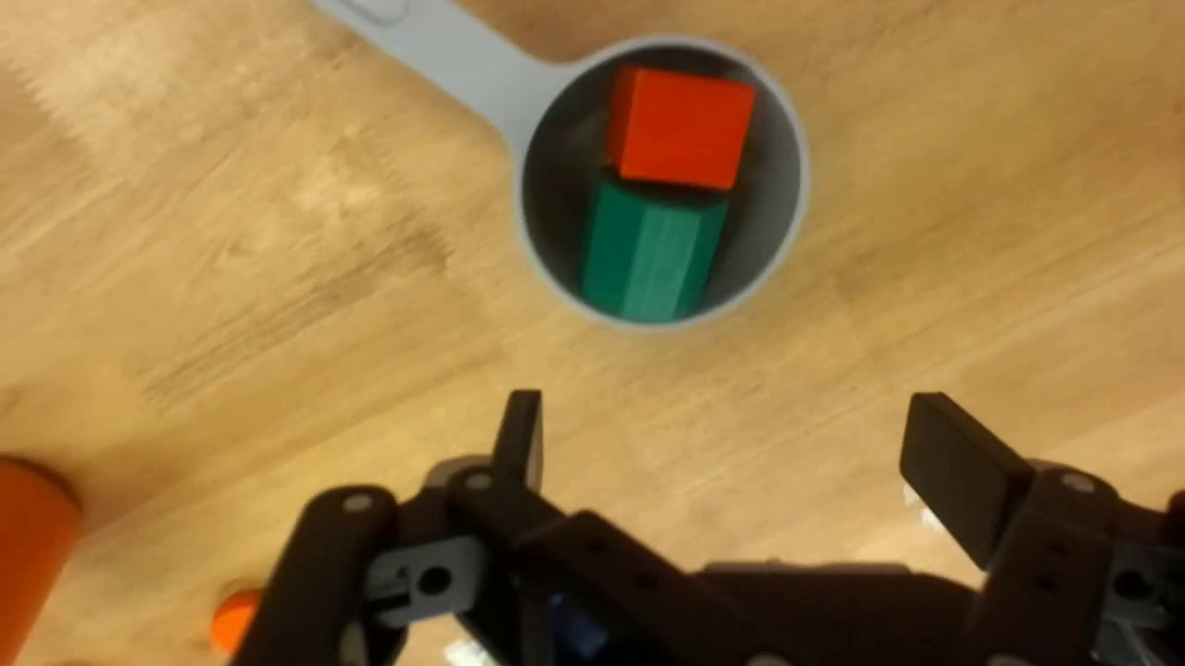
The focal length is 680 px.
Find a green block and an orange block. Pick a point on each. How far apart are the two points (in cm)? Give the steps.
Green block: at (655, 223), depth ≈ 19.3 cm
Orange block: at (680, 112), depth ≈ 18.6 cm
Gap in the image plane ≈ 3.0 cm
Depth gap = 19.3 - 18.6 = 0.7 cm
Total distance = sqrt(gap in the image plane^2 + depth gap^2) = sqrt(3.0^2 + 0.7^2) = 3.1 cm
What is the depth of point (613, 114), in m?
0.203
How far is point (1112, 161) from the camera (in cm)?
27.3
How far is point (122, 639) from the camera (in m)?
0.319
